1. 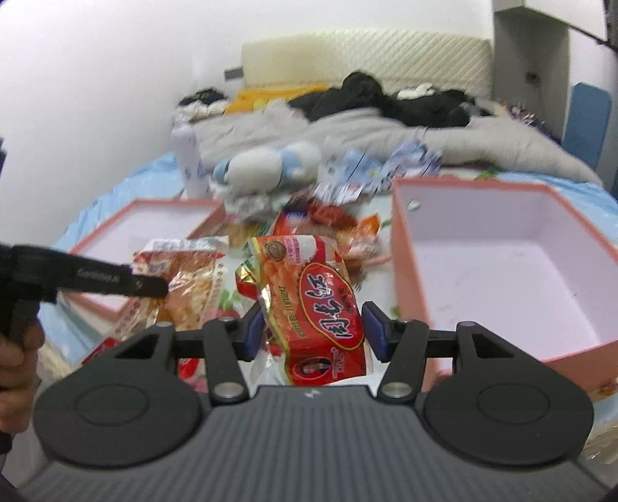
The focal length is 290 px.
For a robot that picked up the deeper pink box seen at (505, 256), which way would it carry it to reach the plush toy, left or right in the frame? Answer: left
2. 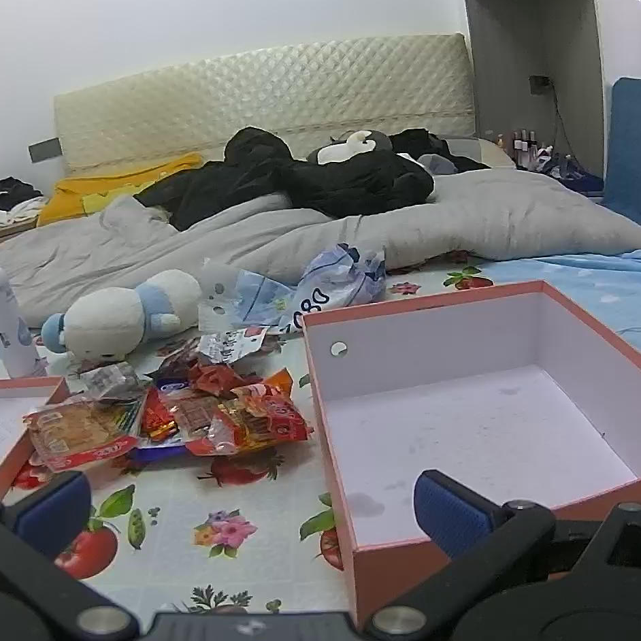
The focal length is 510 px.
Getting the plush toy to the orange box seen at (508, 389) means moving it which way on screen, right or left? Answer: right
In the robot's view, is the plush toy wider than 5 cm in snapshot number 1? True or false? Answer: True.
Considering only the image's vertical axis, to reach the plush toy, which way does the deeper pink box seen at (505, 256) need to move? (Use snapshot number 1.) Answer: up
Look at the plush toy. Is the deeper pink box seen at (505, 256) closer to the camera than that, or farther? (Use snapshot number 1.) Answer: closer
